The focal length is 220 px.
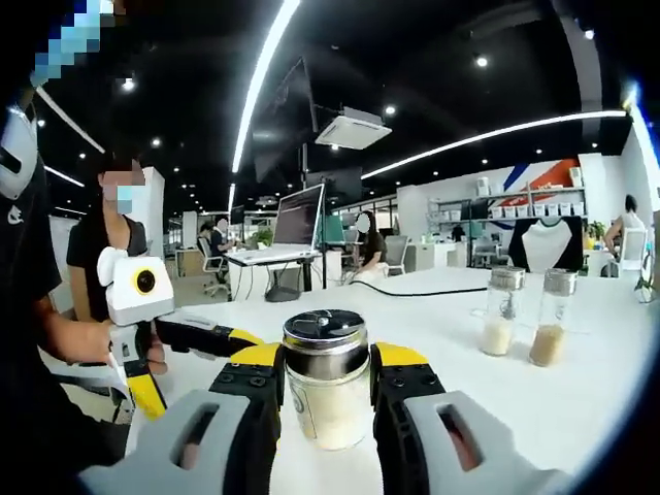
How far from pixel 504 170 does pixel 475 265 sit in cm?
244.6

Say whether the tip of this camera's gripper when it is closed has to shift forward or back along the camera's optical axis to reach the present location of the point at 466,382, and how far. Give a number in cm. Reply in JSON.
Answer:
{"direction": "forward", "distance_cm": 4.8}

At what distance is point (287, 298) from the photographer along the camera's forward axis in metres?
0.571

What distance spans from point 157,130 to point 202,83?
154.7 cm

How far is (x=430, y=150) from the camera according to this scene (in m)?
3.494

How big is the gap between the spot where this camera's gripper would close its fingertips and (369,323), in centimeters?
29.9

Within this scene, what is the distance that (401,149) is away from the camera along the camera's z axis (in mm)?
4126

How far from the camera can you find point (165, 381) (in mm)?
176

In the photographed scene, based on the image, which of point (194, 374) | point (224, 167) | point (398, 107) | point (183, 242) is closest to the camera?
point (194, 374)

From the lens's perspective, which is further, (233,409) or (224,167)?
(224,167)

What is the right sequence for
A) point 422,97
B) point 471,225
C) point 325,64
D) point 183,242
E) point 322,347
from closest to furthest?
point 322,347
point 325,64
point 422,97
point 471,225
point 183,242

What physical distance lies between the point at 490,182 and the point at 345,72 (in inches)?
162.01

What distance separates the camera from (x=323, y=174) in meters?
2.028

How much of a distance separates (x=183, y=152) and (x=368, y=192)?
4718 mm

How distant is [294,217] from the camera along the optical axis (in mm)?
869

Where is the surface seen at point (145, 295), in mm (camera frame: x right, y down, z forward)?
(-174, 46, 151)

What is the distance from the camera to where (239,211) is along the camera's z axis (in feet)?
13.545

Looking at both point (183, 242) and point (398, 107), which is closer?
point (398, 107)

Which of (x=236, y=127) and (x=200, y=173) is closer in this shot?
(x=236, y=127)

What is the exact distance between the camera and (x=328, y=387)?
0.088 m

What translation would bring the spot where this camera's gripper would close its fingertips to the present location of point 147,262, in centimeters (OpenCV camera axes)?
(-18.4, -4.1, 3.0)

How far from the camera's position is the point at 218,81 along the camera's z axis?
193.9cm

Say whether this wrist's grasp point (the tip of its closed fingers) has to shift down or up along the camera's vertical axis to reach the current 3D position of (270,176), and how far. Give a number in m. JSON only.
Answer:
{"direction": "up", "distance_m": 0.384}

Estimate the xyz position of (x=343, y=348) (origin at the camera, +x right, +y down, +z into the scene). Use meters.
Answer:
(0.007, 0.046, 0.091)

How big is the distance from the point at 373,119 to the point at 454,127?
1655 millimetres

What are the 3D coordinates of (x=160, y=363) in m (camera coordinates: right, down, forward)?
(-0.180, 0.126, 0.158)

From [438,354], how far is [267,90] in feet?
10.682
